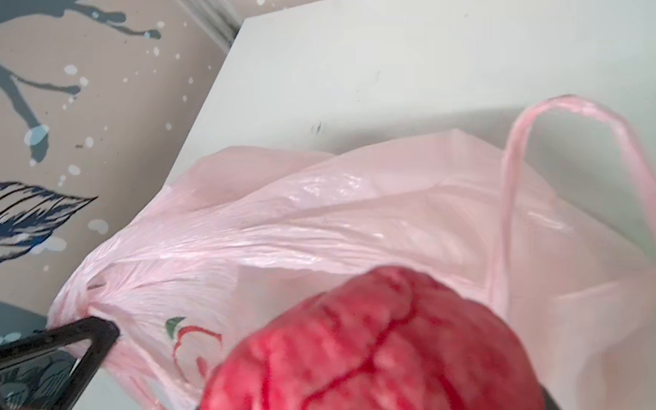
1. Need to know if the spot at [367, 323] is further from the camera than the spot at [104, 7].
no
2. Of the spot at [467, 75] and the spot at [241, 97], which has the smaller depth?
spot at [467, 75]
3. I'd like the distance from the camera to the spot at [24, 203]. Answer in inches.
25.1
